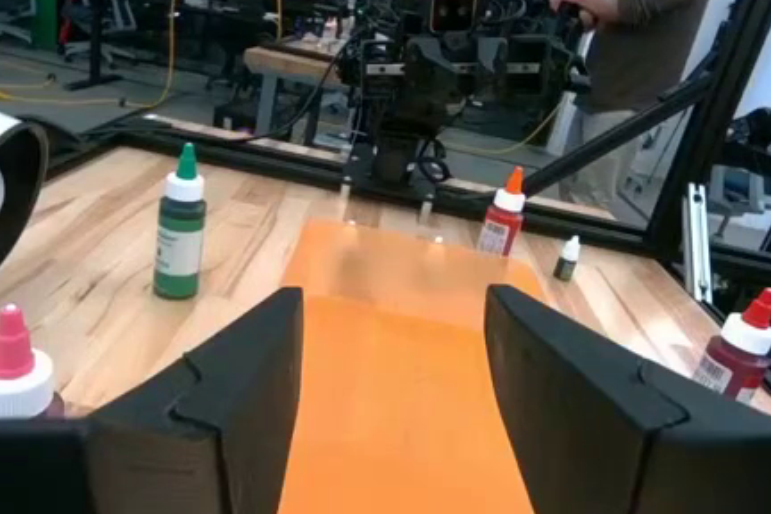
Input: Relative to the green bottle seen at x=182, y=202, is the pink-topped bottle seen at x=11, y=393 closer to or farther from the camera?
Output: Closer.
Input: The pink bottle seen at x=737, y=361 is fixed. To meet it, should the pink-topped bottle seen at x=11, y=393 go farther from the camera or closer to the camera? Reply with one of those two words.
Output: Farther.
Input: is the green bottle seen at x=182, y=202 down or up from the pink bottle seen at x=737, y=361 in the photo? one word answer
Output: Up.
